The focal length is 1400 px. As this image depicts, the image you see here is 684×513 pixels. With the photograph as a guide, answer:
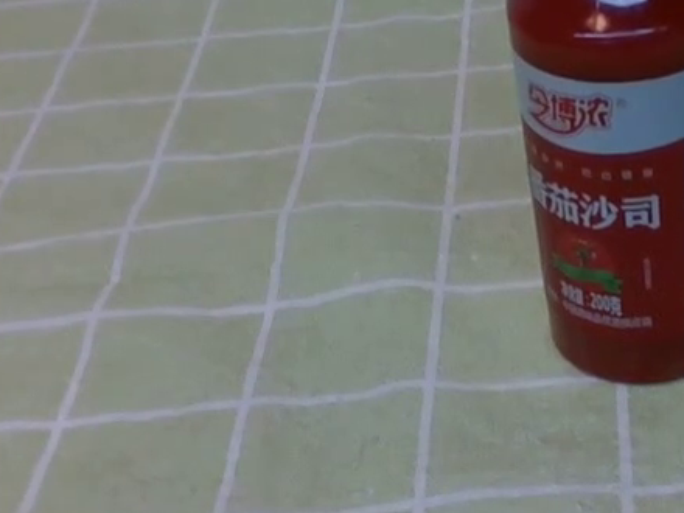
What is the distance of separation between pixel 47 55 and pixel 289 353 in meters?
0.213

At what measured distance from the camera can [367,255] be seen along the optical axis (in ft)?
1.334

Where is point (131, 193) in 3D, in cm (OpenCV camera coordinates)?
(-6.4, -1.9, 45.9)

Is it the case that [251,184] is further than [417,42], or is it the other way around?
[417,42]

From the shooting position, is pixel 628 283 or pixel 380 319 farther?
pixel 380 319

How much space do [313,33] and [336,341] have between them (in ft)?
0.584

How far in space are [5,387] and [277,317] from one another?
7.3cm

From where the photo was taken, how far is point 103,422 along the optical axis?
1.222 ft

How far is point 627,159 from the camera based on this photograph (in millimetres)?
300

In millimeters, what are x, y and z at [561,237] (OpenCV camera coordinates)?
(51, -5, 326)

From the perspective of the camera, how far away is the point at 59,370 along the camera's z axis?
393 mm

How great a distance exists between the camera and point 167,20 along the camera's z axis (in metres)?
0.551

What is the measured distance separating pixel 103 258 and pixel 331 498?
132 millimetres

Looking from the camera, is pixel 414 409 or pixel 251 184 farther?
pixel 251 184

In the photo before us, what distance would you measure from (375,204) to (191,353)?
3.01 inches

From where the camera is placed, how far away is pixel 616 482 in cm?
31.6

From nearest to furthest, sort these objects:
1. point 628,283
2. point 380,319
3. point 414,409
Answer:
point 628,283
point 414,409
point 380,319

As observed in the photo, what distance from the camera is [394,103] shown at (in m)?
0.473

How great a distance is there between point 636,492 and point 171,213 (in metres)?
0.189

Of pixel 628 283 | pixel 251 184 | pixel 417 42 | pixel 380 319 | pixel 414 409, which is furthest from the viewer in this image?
pixel 417 42

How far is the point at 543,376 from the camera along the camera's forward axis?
350mm

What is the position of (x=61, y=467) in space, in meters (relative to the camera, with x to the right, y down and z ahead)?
(-0.068, 0.053, 0.362)

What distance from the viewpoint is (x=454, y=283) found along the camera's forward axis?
0.389 m
